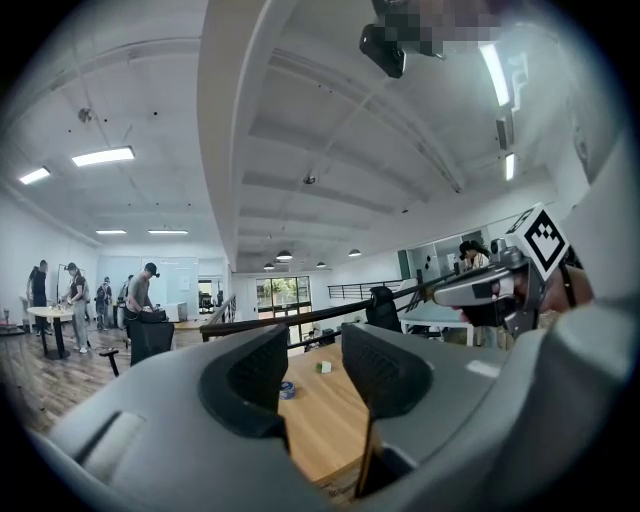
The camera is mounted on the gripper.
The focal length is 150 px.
Can you tell how much farther the camera is from point (431, 270) than from point (304, 166) (m)? -> 3.1 m
Determine whether point (304, 121) is located at a distance greater than 1 m from the camera. Answer yes or no. -> Yes
Give the depth of point (306, 224) relative to the camera. Report lengths in m. -> 6.1 m
Find the depth of point (210, 247). Report lengths in m. -> 5.0 m
Distance of point (306, 224) relative to point (304, 166) (m)? -> 3.0 m
Point (358, 222) further away than point (189, 304)? Answer yes or no. -> Yes
